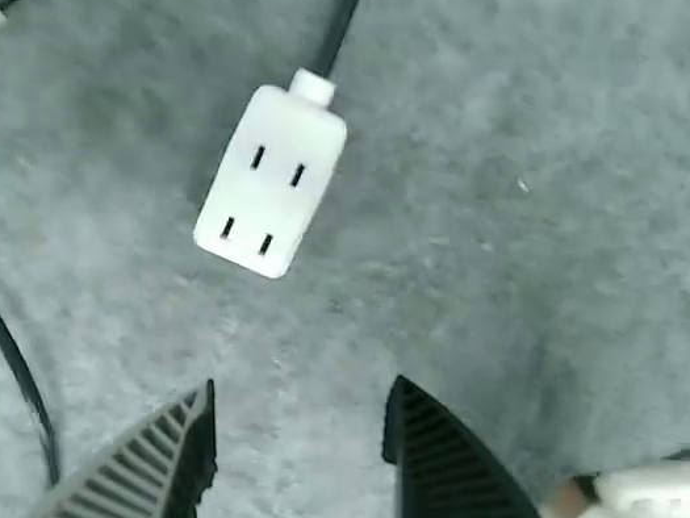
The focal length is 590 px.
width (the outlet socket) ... 1.2 inches
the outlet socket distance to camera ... 6.7 inches
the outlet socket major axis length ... 2.3 inches
